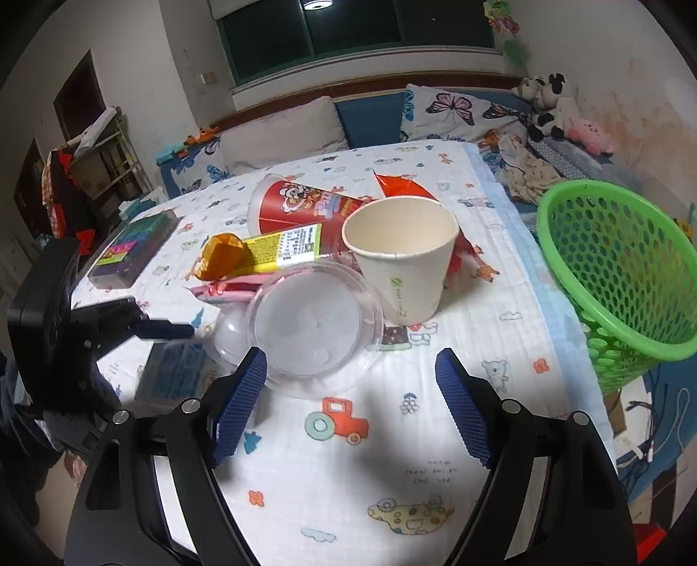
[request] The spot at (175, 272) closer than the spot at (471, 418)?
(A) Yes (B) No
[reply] B
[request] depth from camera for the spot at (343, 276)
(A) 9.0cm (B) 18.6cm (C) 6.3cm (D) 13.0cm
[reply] B
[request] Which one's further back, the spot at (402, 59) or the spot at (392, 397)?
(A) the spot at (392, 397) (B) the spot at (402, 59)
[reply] B
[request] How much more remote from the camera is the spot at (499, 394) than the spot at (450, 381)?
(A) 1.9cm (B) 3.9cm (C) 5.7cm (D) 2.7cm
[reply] C
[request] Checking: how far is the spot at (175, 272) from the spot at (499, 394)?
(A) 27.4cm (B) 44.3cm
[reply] B
